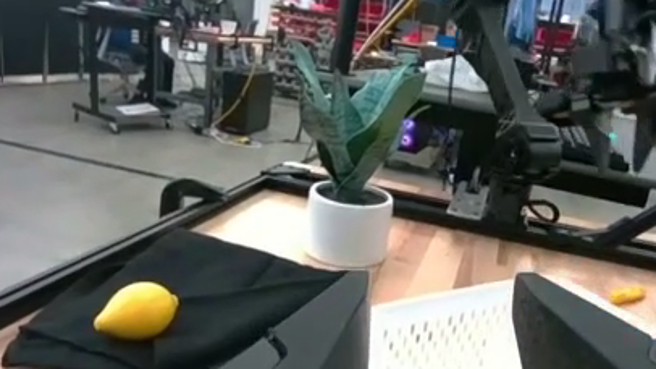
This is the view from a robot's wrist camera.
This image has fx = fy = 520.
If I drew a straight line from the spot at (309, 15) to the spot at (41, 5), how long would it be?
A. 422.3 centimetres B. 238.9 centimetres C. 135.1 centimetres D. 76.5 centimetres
B

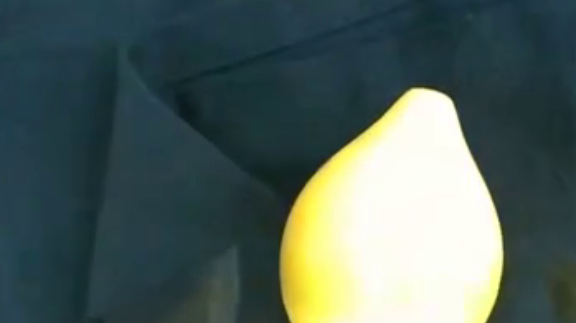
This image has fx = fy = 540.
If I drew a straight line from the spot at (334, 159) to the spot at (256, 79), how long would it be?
2.5 centimetres

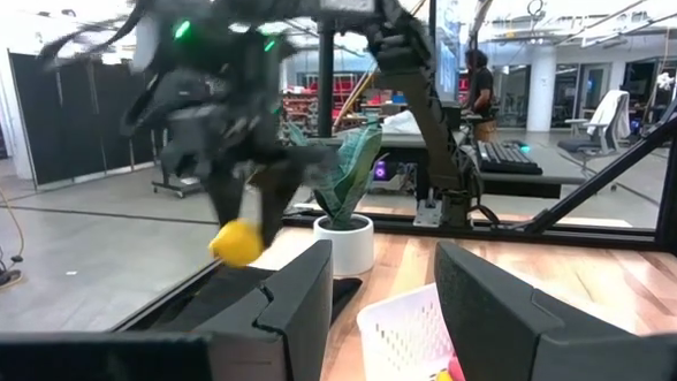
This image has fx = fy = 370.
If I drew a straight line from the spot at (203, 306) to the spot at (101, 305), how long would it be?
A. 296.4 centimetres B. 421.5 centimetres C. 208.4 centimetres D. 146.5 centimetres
C

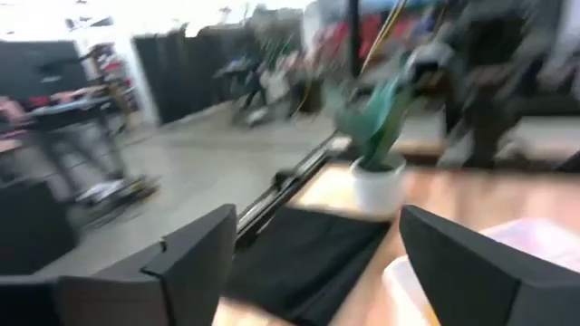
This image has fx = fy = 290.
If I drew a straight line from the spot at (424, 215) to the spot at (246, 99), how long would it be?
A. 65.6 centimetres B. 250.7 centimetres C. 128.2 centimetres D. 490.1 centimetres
D

